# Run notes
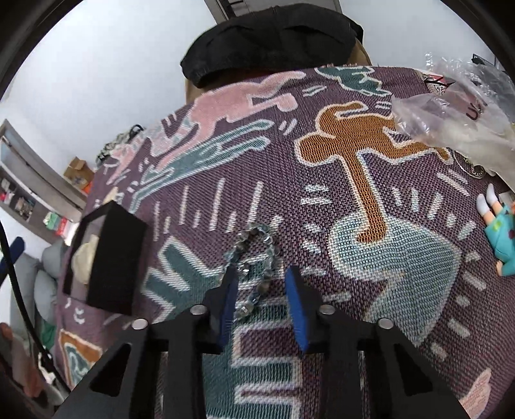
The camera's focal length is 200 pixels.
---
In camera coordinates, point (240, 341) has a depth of 12.5 centimeters.
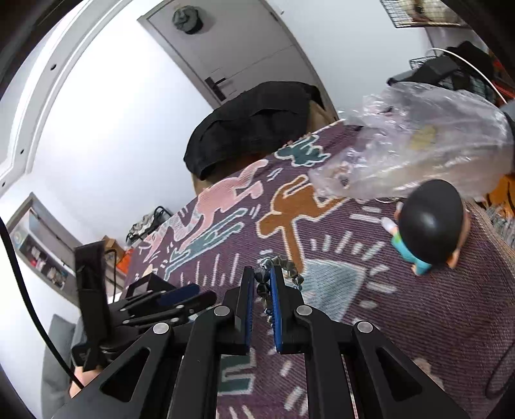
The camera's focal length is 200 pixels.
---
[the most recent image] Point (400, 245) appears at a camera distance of 15.9 centimeters.
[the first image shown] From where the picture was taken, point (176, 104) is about 138.0 centimeters away.
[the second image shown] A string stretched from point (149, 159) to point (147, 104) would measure 52.5 centimeters.
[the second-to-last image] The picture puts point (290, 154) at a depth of 19.6 centimeters.
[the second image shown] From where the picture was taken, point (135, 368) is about 4.2 centimeters away.
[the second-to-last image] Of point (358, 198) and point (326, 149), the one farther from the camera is point (326, 149).
